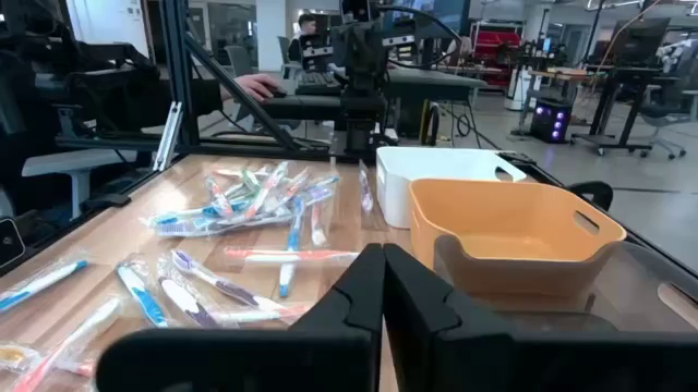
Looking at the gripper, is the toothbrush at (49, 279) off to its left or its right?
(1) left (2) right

(1) left

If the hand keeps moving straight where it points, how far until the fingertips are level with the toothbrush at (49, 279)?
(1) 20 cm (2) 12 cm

(1) 20 cm

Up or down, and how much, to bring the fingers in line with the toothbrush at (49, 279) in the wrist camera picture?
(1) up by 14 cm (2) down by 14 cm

(2) down by 14 cm

